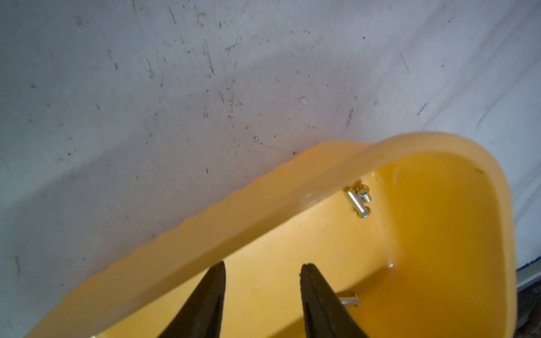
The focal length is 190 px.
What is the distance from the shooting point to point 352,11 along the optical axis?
106mm

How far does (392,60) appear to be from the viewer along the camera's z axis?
11.7 centimetres

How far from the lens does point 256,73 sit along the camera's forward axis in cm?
10.5

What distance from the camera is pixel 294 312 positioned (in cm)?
15.5

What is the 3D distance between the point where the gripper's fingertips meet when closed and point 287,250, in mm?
47

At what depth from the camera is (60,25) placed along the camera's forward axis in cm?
8.5

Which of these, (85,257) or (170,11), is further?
(85,257)

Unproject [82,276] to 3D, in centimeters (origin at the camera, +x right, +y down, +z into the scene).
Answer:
(-11.2, 6.3, 11.6)

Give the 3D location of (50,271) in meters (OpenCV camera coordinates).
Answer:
(-0.127, 0.058, 0.112)

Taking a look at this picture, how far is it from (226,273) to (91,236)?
0.277 ft

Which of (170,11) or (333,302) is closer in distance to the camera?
(333,302)

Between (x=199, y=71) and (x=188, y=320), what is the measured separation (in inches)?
3.98

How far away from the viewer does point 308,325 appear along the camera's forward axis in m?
0.08

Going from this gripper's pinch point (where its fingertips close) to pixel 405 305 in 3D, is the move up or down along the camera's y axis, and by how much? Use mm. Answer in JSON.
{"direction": "down", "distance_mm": 44}

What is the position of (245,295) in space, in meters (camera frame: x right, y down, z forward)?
(-0.015, 0.090, 0.142)

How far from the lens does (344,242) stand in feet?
0.48

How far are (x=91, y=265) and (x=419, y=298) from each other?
0.22 m

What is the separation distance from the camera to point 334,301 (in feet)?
0.22

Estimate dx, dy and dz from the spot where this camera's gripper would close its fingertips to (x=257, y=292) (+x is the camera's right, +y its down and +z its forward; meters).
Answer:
(-0.006, 0.038, 0.048)

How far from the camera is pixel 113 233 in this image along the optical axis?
0.11 m

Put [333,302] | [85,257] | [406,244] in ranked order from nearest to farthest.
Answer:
[333,302]
[85,257]
[406,244]

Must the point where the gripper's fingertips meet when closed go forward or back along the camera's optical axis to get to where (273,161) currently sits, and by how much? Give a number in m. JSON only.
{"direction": "forward", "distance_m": 0.024}

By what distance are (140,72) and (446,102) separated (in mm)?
192

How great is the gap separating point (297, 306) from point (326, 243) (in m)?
0.06

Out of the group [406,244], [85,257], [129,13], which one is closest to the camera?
[129,13]

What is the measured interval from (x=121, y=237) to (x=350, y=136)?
154 mm
